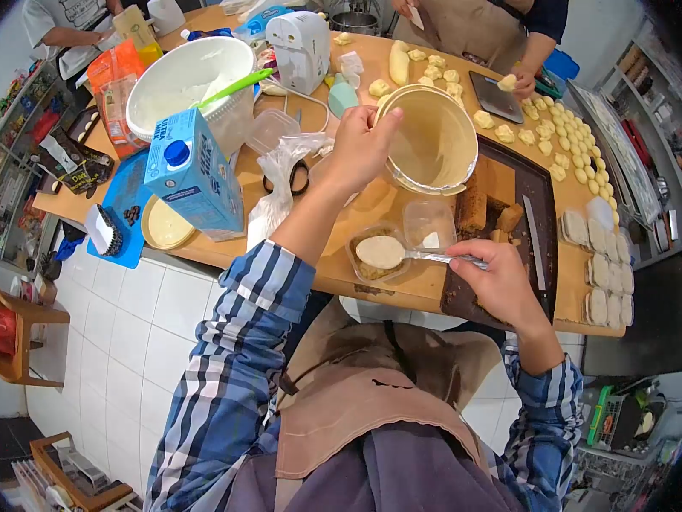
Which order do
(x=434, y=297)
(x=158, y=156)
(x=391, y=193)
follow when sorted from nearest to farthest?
1. (x=158, y=156)
2. (x=434, y=297)
3. (x=391, y=193)

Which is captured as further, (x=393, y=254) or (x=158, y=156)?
(x=393, y=254)

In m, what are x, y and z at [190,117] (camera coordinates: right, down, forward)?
(-0.160, -0.150, 0.219)

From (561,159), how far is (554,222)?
20.5 centimetres

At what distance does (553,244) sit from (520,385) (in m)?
0.309

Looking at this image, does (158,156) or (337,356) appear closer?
(158,156)

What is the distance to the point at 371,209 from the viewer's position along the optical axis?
0.407 meters

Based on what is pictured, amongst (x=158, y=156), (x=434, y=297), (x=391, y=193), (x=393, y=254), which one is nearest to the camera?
(x=158, y=156)

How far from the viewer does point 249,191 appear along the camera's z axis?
0.407 m

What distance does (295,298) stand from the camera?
27.4 centimetres

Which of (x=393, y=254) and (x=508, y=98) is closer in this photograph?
(x=393, y=254)

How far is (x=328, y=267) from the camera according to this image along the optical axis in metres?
0.379

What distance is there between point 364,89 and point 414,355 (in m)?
0.588

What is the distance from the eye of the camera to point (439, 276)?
1.251ft

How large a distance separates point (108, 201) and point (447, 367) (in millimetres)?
813

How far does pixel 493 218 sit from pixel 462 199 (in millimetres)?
70

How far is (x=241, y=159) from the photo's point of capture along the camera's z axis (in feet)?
1.385

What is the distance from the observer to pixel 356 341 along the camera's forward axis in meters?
0.525

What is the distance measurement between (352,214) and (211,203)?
0.211 metres

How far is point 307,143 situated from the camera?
0.330 metres

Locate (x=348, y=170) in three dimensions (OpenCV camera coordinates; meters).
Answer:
(0.008, -0.085, 0.249)

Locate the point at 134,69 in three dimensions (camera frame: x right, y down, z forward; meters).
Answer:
(-0.366, -0.339, 0.266)

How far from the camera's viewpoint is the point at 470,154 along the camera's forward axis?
0.289 m
